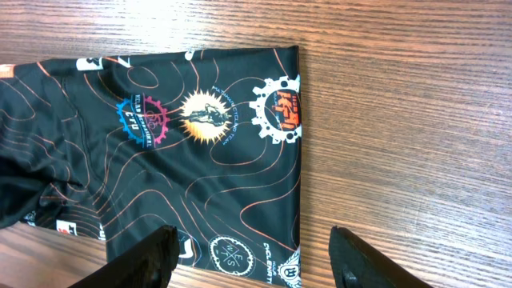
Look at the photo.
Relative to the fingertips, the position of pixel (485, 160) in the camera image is higher.
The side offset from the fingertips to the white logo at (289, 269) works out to 2.8 centimeters to the right.
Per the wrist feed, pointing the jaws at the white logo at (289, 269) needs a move down.
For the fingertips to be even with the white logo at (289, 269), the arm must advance 7.4 centimeters.
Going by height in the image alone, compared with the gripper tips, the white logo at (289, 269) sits lower.
